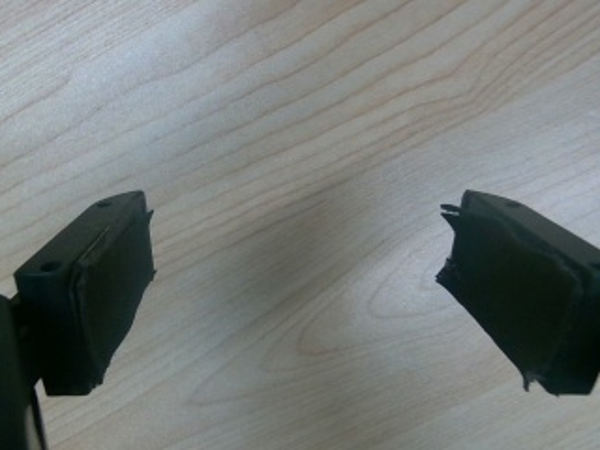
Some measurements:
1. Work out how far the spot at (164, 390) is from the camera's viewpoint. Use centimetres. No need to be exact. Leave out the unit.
15
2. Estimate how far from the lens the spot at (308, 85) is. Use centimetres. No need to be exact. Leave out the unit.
15
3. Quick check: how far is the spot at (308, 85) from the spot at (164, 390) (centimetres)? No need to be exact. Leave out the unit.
13
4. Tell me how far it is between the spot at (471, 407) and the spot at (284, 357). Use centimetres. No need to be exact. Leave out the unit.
7
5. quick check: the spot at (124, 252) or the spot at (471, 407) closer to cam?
spot at (124, 252)
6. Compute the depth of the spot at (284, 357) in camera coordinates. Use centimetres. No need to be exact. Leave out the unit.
15
